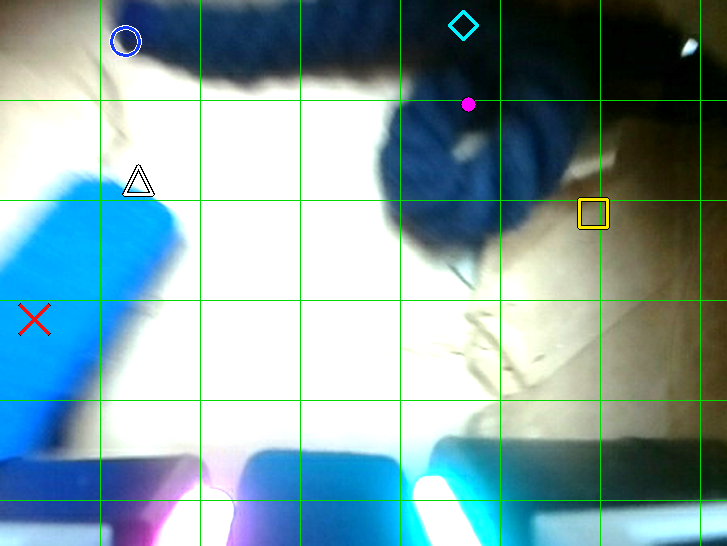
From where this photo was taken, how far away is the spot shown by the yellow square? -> about 14 centimetres
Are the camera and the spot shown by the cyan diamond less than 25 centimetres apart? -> yep
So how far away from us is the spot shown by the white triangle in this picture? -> about 13 centimetres
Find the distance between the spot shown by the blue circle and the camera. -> about 13 centimetres
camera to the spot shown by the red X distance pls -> about 11 centimetres
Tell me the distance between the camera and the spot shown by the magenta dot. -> about 13 centimetres
